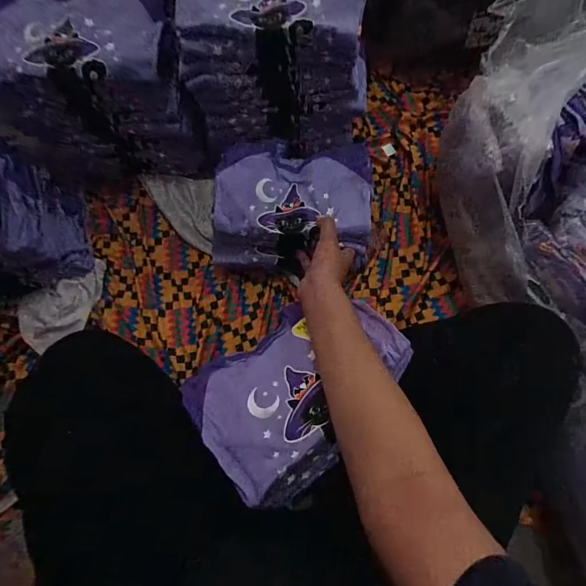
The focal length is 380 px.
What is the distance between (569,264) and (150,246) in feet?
1.977

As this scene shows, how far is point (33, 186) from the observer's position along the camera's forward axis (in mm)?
579

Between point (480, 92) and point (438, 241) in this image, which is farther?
point (438, 241)

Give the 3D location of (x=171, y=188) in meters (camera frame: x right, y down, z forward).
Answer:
(-0.202, -0.175, 0.674)

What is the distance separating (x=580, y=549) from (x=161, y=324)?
601 millimetres

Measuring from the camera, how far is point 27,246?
0.565 m

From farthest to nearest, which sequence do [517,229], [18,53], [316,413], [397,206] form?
[397,206]
[18,53]
[517,229]
[316,413]

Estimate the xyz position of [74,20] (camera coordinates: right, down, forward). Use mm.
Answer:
(-272, -343, 517)

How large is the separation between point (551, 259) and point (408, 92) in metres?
0.420

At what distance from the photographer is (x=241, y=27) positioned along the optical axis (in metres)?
0.473

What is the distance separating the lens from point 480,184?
487 mm

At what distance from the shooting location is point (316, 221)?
524 millimetres

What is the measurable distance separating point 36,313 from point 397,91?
0.702 meters

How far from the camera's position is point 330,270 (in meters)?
0.454

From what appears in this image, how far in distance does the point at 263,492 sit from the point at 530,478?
30.2 centimetres

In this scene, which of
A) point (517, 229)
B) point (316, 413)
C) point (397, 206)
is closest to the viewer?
point (316, 413)

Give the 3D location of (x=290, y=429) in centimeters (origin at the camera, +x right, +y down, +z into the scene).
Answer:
(-0.2, 14.2, 39.6)

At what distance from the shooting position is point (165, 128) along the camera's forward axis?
1.968 ft

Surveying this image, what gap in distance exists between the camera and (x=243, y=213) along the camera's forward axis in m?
0.537

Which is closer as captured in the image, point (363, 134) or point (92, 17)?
point (92, 17)

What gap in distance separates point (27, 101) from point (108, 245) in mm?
217

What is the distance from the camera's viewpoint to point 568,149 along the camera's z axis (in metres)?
0.446

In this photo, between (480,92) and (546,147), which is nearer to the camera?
(546,147)
